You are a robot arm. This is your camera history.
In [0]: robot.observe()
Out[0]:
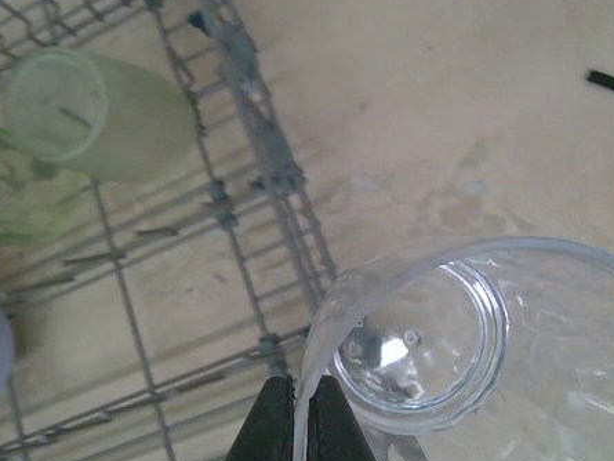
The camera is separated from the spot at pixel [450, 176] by 0.374 m.
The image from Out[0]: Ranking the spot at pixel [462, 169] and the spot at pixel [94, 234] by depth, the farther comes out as the spot at pixel [94, 234].
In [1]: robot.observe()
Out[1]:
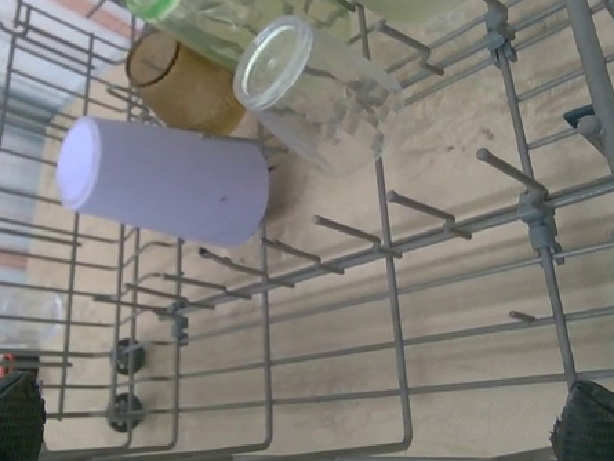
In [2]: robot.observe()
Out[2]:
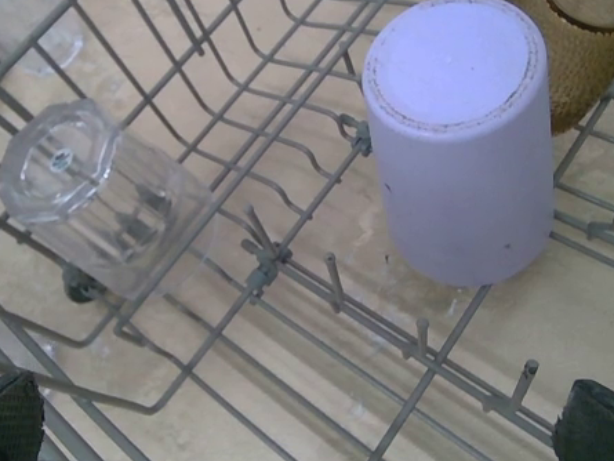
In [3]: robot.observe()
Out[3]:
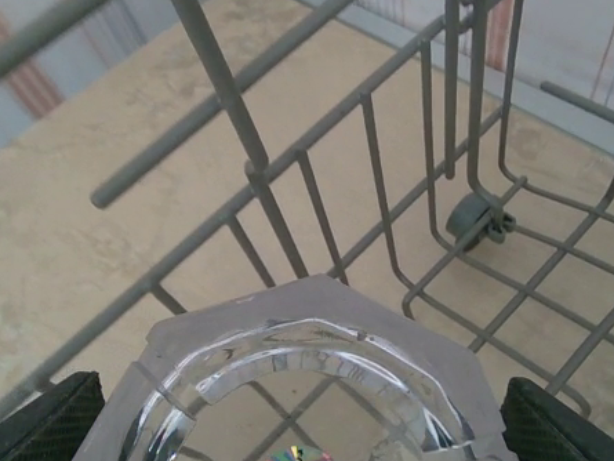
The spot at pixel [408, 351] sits 0.105 m from the camera.
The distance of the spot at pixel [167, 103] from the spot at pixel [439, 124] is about 0.221 m.
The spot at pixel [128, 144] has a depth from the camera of 0.429 m.
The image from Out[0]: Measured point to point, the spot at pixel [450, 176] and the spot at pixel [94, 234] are 0.279 m apart.
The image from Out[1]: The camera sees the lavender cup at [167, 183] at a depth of 0.349 m.
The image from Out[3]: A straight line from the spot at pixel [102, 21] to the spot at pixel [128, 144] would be 0.169 m long.
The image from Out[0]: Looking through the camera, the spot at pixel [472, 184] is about 0.369 m away.
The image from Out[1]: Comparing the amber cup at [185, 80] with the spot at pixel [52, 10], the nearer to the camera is the amber cup at [185, 80].
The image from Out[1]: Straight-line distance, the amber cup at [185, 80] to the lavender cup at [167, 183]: 0.088 m.
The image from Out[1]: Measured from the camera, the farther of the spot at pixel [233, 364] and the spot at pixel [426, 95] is the spot at pixel [233, 364].
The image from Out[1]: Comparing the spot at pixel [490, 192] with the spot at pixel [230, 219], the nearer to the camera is the spot at pixel [490, 192].
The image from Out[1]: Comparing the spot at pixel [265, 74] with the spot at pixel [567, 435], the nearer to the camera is the spot at pixel [567, 435].
